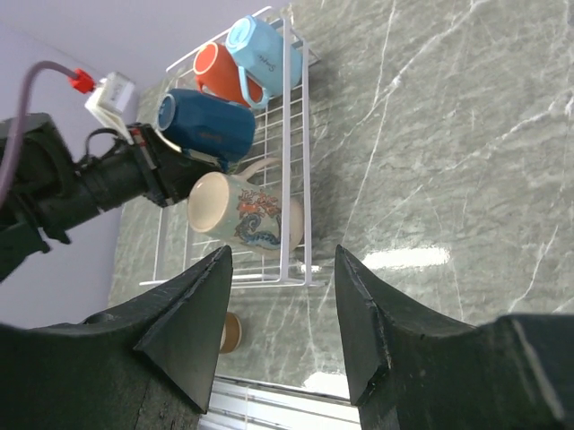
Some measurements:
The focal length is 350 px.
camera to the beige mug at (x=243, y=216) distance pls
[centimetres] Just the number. 40.7
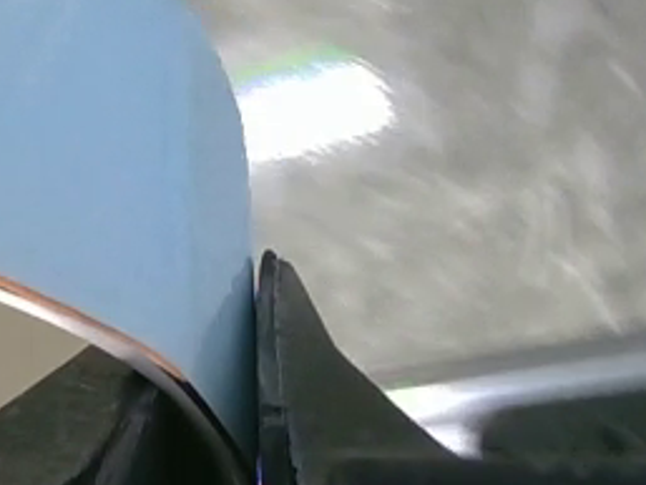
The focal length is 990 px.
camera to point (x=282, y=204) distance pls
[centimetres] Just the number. 36.6
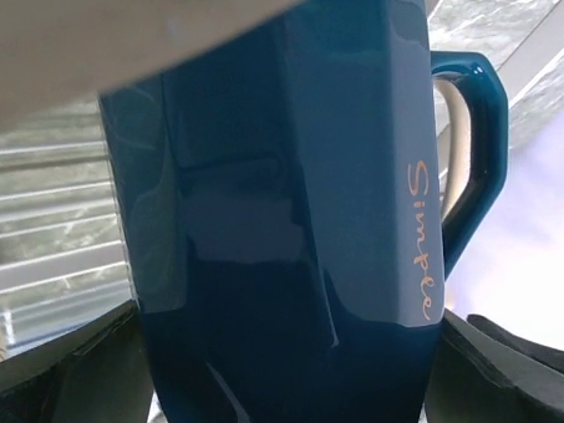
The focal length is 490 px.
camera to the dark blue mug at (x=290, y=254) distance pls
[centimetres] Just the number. 9.4
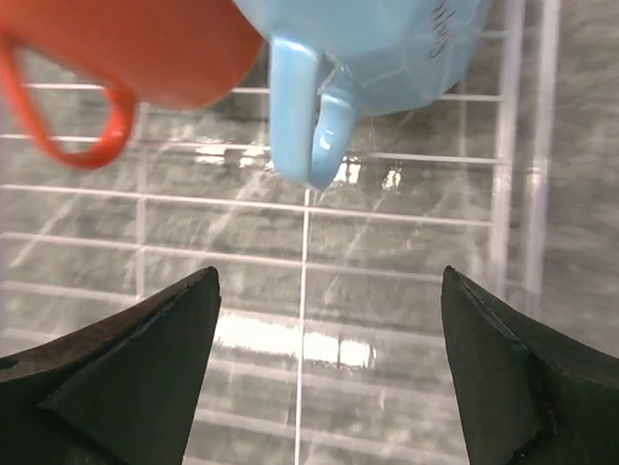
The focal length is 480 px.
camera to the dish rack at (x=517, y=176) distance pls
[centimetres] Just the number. 23.1
